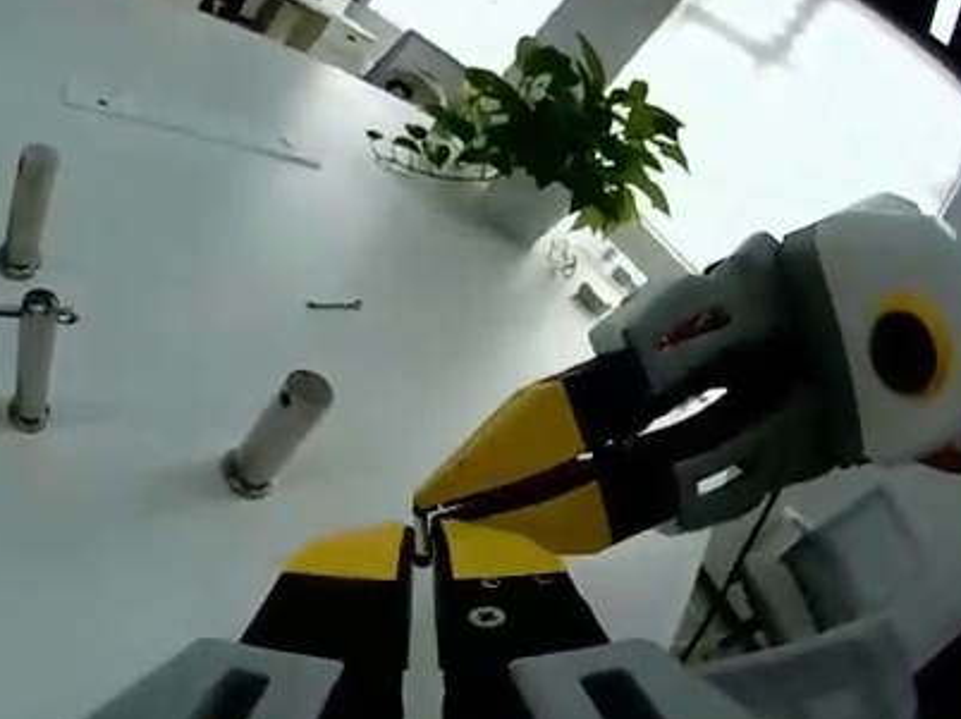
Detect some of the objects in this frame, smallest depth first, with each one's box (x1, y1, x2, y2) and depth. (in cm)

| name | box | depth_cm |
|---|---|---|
| metal cylinder | [7, 289, 60, 432] | 15.0 |
| metal cylinder | [222, 370, 335, 499] | 17.9 |
| green potted plant | [368, 36, 688, 244] | 74.7 |

